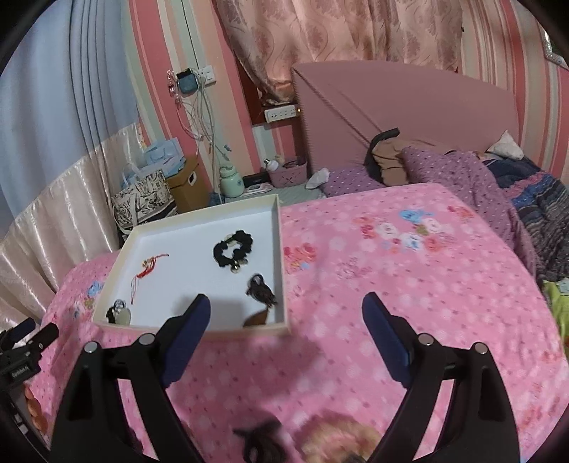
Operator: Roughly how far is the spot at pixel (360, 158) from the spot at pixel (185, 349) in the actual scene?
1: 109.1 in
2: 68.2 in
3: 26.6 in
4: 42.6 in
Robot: 4: 42.6 in
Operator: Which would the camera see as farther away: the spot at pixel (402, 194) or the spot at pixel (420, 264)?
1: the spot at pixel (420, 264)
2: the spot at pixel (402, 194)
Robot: 2: the spot at pixel (402, 194)
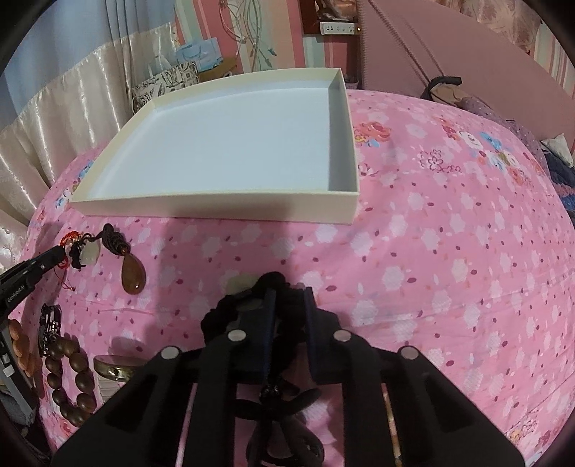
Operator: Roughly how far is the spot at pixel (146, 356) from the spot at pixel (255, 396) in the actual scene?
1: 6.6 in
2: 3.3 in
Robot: 2: 3.3 in
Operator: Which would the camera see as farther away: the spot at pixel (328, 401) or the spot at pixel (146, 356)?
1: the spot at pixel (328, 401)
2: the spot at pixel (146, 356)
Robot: 2: the spot at pixel (146, 356)
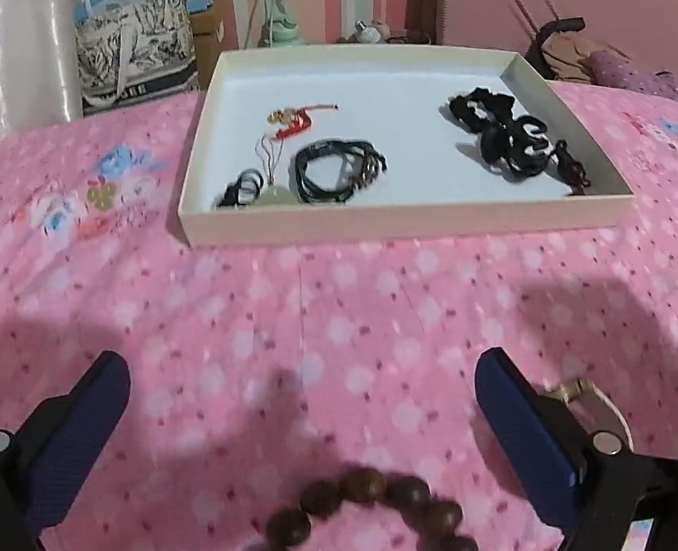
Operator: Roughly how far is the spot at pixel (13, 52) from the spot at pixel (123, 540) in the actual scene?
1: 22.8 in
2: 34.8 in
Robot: 1: 22.8 in
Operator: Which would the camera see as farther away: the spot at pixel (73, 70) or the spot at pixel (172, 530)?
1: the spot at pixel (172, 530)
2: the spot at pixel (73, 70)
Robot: 2: the spot at pixel (73, 70)
